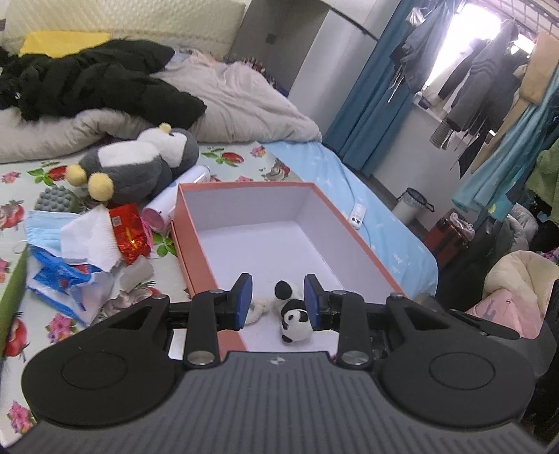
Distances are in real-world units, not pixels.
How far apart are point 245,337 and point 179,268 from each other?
16.8cm

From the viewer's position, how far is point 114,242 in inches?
14.54

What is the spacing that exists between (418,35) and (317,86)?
3.589 feet

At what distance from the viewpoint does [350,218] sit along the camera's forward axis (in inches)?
29.19

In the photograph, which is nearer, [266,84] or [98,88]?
[98,88]

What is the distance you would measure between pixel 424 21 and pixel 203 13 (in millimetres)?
1479

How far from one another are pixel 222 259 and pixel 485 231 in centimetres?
159.3

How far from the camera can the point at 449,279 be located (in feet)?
4.782

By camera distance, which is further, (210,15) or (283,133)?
(210,15)

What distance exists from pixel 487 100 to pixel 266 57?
1.816 meters

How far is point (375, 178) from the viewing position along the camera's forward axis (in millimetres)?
2509

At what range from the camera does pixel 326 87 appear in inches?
82.34

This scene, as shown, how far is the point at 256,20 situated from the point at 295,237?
6.504ft

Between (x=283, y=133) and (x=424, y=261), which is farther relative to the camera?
(x=283, y=133)

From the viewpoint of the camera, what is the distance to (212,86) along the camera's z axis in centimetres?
92.4

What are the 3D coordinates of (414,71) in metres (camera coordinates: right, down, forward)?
(0.784, -0.858, 1.189)

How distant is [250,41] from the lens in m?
1.794

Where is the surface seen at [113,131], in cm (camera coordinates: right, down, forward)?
(-42.5, -22.5, 54.5)

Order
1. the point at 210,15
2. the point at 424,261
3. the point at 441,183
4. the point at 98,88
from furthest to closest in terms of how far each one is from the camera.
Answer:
the point at 441,183, the point at 210,15, the point at 424,261, the point at 98,88

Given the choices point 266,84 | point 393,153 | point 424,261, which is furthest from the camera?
point 393,153

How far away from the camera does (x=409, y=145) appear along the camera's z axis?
7.059 ft

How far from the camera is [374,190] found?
7.803ft

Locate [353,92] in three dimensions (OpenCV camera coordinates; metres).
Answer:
(0.724, -1.244, 2.268)
